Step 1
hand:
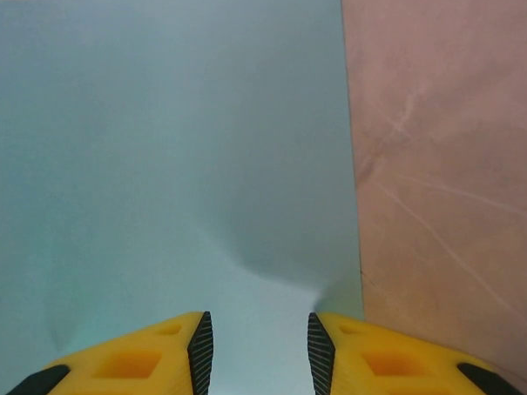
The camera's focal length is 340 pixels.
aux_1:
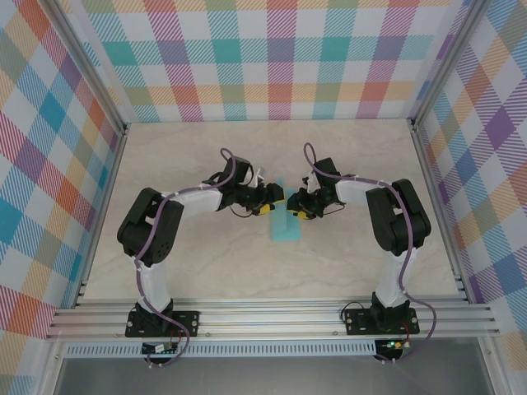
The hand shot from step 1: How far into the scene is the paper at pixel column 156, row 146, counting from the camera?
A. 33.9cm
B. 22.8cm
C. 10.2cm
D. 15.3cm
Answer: C
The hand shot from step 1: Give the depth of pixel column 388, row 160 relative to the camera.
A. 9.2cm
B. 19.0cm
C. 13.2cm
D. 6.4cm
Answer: D
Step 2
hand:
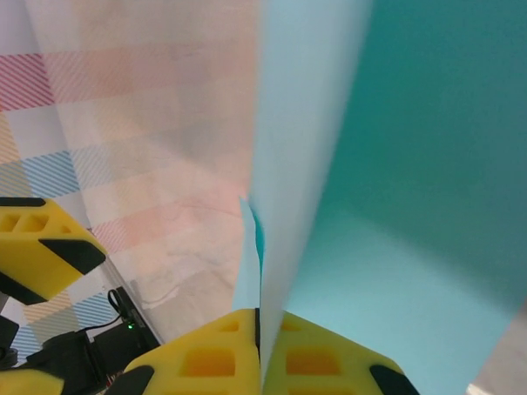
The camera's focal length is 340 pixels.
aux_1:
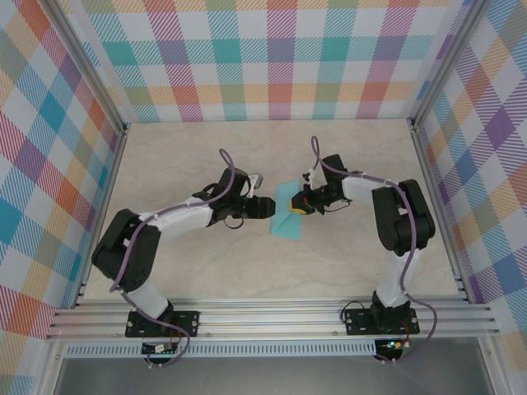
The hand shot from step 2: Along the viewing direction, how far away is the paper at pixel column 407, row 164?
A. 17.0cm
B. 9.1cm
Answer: B
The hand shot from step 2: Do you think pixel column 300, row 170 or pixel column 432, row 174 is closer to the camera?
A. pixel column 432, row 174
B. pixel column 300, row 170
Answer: A
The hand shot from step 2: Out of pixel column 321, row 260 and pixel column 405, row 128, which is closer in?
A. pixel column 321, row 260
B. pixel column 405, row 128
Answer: B
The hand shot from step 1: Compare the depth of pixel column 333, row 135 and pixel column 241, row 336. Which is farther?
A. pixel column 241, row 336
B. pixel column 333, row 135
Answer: A
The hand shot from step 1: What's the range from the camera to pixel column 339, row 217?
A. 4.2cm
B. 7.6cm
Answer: B
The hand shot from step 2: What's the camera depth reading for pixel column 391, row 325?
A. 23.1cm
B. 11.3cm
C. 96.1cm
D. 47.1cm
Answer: B
